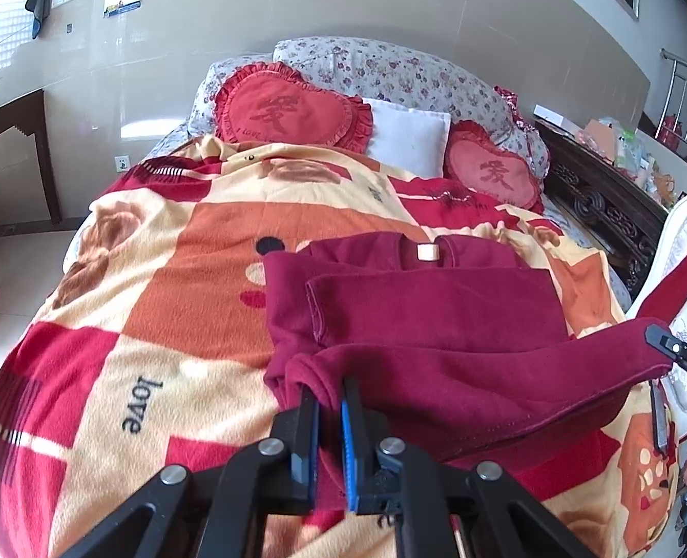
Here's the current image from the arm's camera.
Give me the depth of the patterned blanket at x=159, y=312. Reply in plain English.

It's roughly 27.2 cm from the lens.

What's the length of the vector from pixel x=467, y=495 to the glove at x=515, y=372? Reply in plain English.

I can't tell, because I don't see any glove.

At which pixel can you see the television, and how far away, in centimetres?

There isn't a television in this view.

